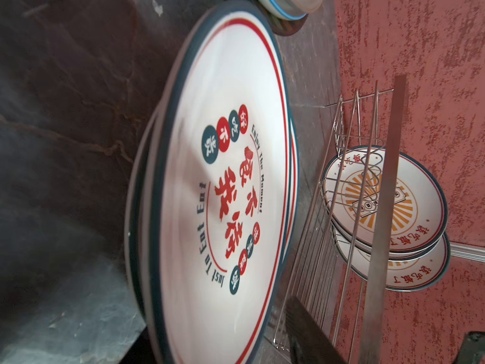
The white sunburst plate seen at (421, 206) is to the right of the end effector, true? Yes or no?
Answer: Yes.
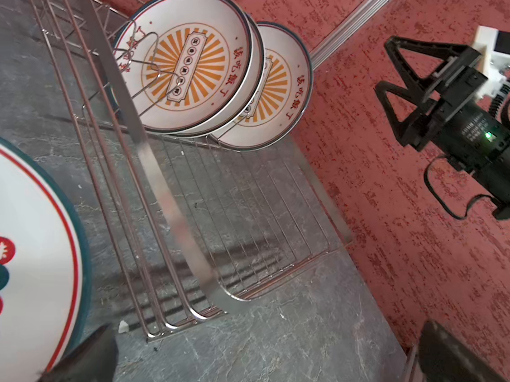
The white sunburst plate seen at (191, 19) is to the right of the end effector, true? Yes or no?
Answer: No.
